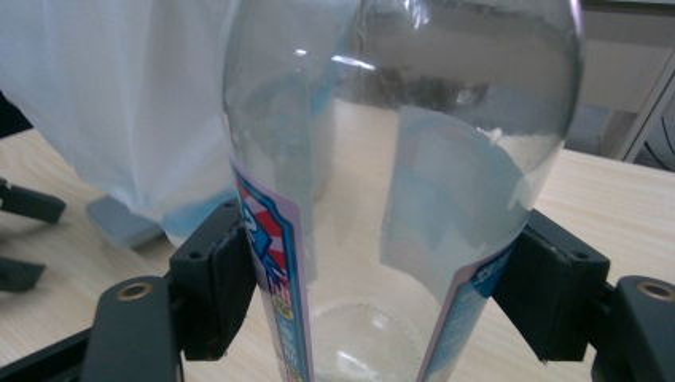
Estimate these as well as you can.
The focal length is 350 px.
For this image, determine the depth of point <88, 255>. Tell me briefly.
The z-distance from the camera to point <88, 255> is 282 mm.

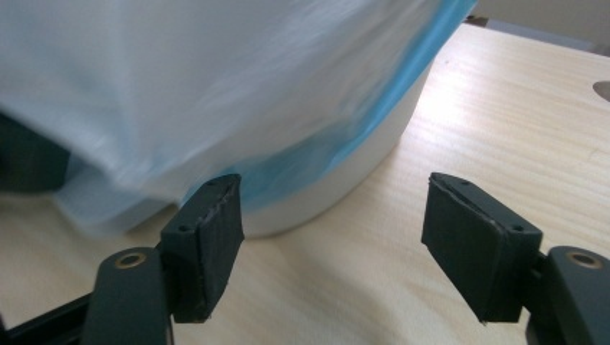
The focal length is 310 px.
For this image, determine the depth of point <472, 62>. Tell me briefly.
The z-distance from the camera to point <472, 62> is 286 mm.

